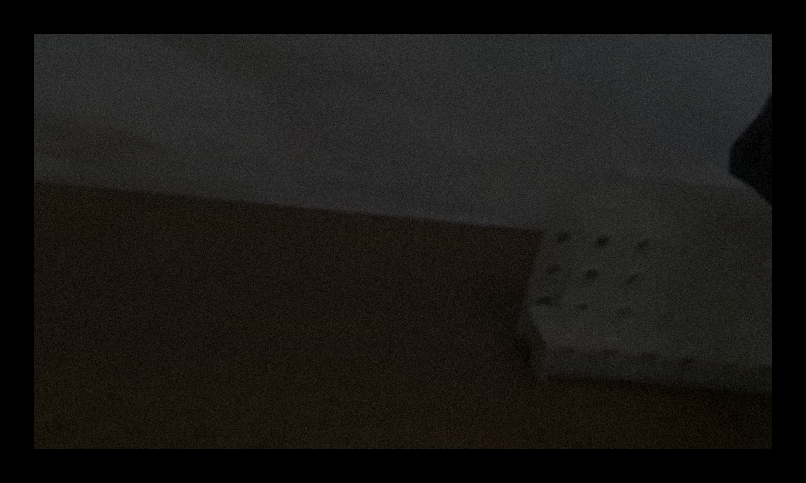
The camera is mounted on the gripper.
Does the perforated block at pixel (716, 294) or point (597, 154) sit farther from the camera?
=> point (597, 154)
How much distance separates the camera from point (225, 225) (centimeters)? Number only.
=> 58.0
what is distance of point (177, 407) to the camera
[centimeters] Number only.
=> 40.1
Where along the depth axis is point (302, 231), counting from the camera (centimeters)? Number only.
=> 59.6
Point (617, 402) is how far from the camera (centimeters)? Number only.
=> 47.8
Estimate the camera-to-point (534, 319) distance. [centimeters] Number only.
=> 49.4
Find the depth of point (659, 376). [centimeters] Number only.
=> 50.3
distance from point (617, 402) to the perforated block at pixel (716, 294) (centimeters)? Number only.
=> 7.5
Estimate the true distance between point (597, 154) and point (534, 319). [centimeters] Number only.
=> 20.0
